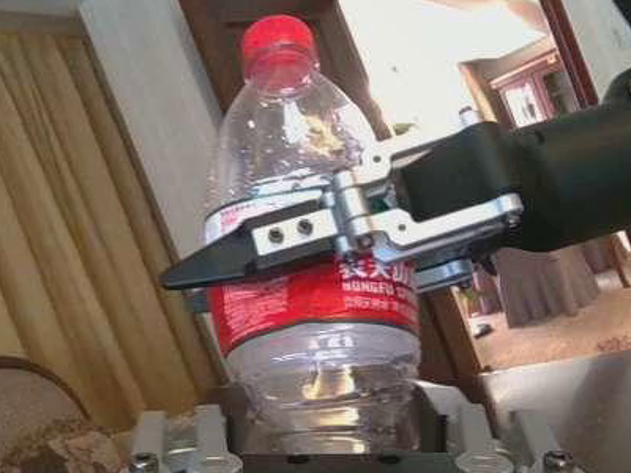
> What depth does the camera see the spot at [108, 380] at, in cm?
Looks like 249.6 centimeters.
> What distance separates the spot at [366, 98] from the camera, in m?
That's 2.681 meters.
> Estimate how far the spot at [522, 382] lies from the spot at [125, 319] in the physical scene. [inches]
I'd say 87.8 inches.
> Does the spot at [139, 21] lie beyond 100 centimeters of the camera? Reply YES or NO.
YES.
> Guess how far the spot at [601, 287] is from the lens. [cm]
Maybe 271.0 centimeters.
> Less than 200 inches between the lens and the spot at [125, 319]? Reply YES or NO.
YES.
